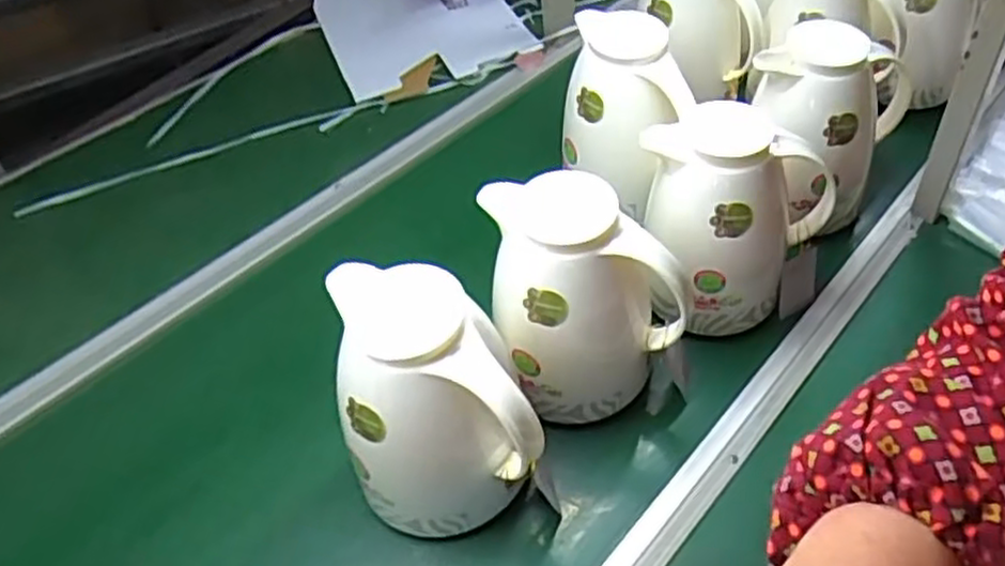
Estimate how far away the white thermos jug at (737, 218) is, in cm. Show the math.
Edges: (737, 101), (737, 334)
Real size ≈ 24.6 cm
Size in the image = 334 − 101 = 233 px
Focal length ≈ 790 px
Distance = focal length × real size ÷ size in the image = 790 × 24.6 ÷ 233 = 83.4 cm
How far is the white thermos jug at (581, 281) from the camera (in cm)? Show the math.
Edges: (578, 169), (578, 424)
Real size ≈ 23.7 cm
Size in the image = 424 − 169 = 255 px
Distance = focal length × real size ÷ size in the image = 790 × 23.7 ÷ 255 = 73.4 cm
